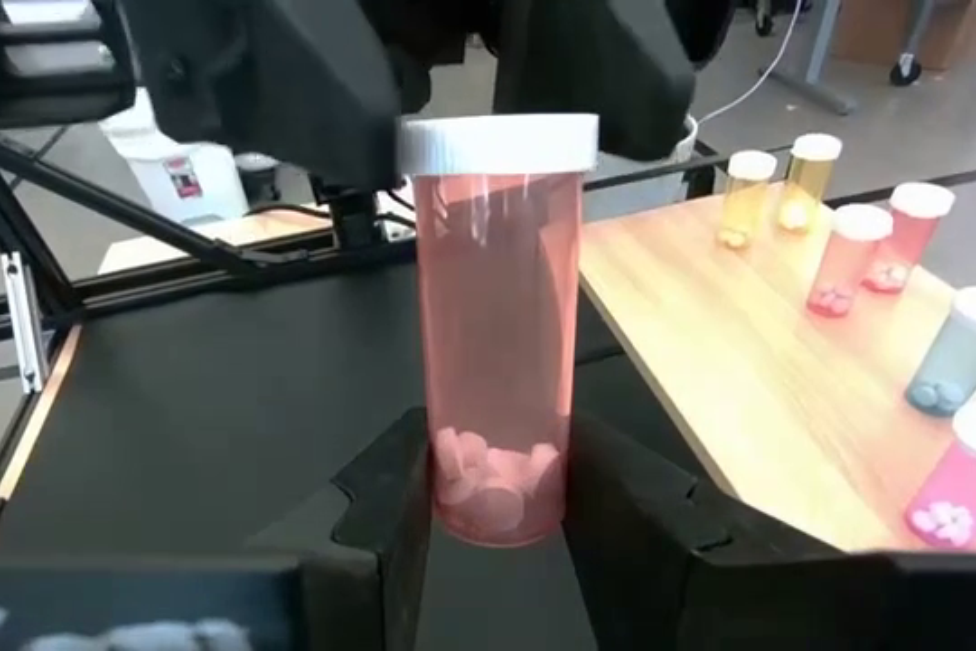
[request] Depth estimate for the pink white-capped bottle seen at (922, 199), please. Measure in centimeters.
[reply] around 31.9 cm
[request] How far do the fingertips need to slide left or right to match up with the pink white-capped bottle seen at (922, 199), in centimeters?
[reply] right 25.9 cm
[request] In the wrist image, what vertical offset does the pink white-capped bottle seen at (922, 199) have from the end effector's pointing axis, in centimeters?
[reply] up 1.0 cm
